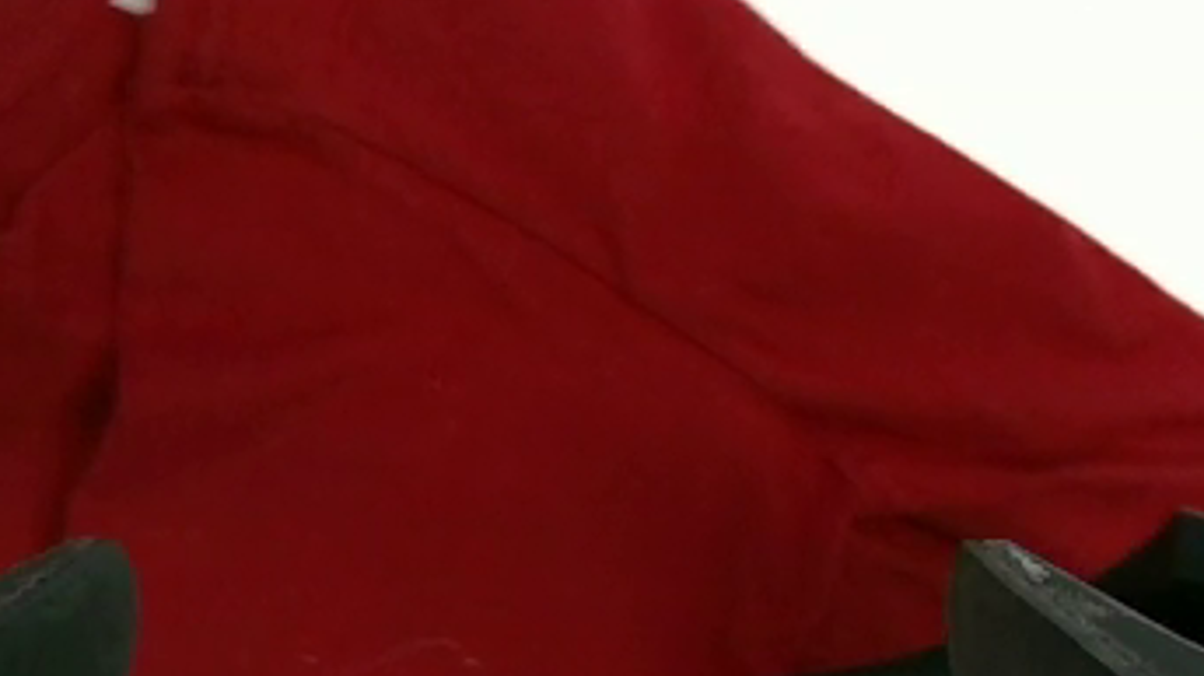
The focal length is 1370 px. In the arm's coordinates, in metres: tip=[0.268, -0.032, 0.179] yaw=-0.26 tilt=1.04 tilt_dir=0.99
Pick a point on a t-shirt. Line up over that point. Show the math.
T-shirt: pixel (533, 380)
Going straight down, the gripper lands at: (193, 544)
Gap right in the image ≈ 0.086 m
Gap up in the image ≈ 0.042 m
Image right, in the arm's axes = (cos(yaw), sin(yaw)) = (cos(-0.26), sin(-0.26)) = (0.966, -0.257)
Image up, in the arm's axes = (-sin(yaw), cos(yaw)) = (0.257, 0.966)
Move = gap right × image right + gap up × image up = 0.086 × (0.966, -0.257) + 0.042 × (0.257, 0.966) = (0.094, 0.018) m
Target = tip + move = (0.268, -0.032) + (0.094, 0.018) = (0.362, -0.014) m
Length of the move = √(0.094² + 0.018²) = 0.096 m
Lined up before moving (within 0.02 m)? 0.096 ≥ 0.02, so no
